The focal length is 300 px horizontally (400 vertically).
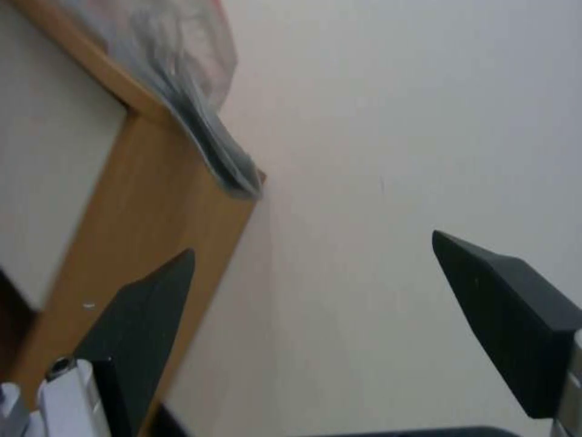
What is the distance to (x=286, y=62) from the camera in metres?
0.547

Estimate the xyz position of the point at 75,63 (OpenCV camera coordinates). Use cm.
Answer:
(-17.3, -9.4, 23.5)

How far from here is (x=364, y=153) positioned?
50.6cm

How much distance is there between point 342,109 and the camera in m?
0.518

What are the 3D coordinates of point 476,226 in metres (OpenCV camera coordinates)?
(0.291, 0.008, 0.459)

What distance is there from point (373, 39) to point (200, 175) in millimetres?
357

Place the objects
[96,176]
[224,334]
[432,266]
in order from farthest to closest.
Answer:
[224,334], [432,266], [96,176]

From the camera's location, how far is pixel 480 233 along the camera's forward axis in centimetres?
45.7

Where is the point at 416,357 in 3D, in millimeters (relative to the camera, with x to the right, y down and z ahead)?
(201, 167, 472)

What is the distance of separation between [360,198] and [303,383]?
0.855 feet

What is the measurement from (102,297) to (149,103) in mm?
151

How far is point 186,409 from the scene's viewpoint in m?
0.567

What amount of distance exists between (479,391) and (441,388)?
0.181ft

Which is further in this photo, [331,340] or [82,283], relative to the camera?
[331,340]

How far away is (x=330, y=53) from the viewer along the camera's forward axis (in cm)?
52.8

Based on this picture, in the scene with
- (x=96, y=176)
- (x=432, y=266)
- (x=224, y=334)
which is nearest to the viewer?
(x=96, y=176)

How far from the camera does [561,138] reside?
43.7 centimetres

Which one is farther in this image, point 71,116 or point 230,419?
point 230,419

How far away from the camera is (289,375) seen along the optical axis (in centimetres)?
52.1

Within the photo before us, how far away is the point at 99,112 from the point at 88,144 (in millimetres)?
22

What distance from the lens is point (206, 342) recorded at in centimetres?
56.2

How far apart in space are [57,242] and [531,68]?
24.89 inches

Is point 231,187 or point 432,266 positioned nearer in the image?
point 231,187
